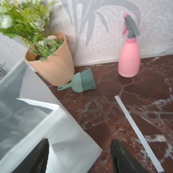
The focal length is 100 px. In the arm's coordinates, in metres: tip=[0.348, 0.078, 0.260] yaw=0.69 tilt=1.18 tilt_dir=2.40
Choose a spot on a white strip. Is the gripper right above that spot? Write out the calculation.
White strip: pixel (138, 134)
Where the gripper would land: (107, 164)
Error right in the picture ≈ 0.104 m
Error up in the picture ≈ 0.067 m
Picture right, in the arm's axes = (cos(yaw), sin(yaw)) = (cos(0.69), sin(0.69)) = (0.771, 0.637)
Picture up, in the arm's axes = (-sin(yaw), cos(yaw)) = (-0.637, 0.771)
Move = error right × picture right + error up × picture up = 0.104 × (0.771, 0.637) + 0.067 × (-0.637, 0.771) = (0.038, 0.118) m
Goal = tip + move = (0.348, 0.078) + (0.038, 0.118) = (0.386, 0.196) m
Length of the move = √(0.038² + 0.118²) = 0.124 m
Lined up (within 0.02 m)? 0.124 ≥ 0.02, so no
